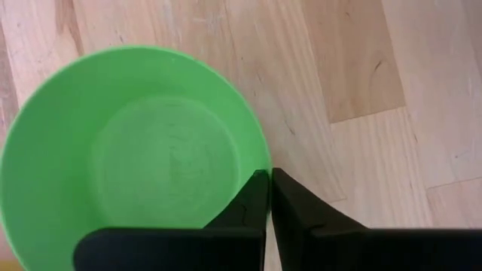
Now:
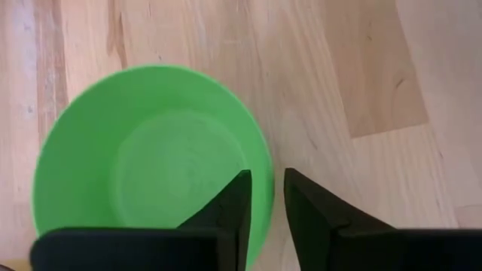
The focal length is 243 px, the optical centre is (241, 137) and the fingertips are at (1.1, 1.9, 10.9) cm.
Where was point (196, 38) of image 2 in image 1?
[161, 15]
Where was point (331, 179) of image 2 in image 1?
[309, 166]
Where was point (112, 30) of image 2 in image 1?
[60, 4]
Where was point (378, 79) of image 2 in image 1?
[357, 60]
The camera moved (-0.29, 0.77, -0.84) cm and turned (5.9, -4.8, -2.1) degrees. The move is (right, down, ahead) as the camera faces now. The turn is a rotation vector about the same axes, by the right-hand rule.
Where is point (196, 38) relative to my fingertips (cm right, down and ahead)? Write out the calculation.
Match in image 1: (161, 15)
Lens distortion: small
Without the rotation = (161, 15) rotated by (-5.9, 4.8, 2.1) degrees = (190, 45)
Parallax in y = 45 − 38 = 7 px, too small to triangulate
Depth by eye ≈ 16.6 cm
Right of the camera = (x − centre x) × depth ÷ focal length = (196 − 241) × 16.6 ÷ 243 = -3.1 cm
Down from the camera = (y − centre y) × depth ÷ focal length = (38 − 137) × 16.6 ÷ 243 = -6.8 cm
From the fingertips = (right, down, depth) − fingertips = (-3.1, -6.8, 16.6) − (1.1, 1.9, 10.9) = (-4.2, -8.7, 5.7) cm
Would the fingertips close on that exact spot? no
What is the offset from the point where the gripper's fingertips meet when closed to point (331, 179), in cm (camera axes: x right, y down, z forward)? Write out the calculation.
Match in image 1: (309, 166)
Lens distortion: small
Without the rotation = (309, 166) rotated by (-5.9, 4.8, 2.1) degrees = (331, 196)
Parallax in y = 196 − 179 = 17 px
Pixels from centre = 196 − 137 = 59 px
Depth = (focal length × move down − pixels from centre × move ahead) ÷ parallax = (243 × 0.77 − 59 × (-0.84)) ÷ 17 = (187.11 − (-49.56)) ÷ 17 = 236.67 ÷ 17 = 13.9 cm
Right of the camera = (x − centre x) × depth ÷ focal length = (331 − 241) × 13.9 ÷ 243 = 5.1 cm
Down from the camera = (y − centre y) × depth ÷ focal length = (179 − 137) × 13.9 ÷ 243 = 2.4 cm
From the fingertips = (right, down, depth) − fingertips = (5.1, 2.4, 13.9) − (1.1, 1.9, 10.9) = (4.0, 0.5, 3.0) cm
Would the fingertips close on that exact spot? no
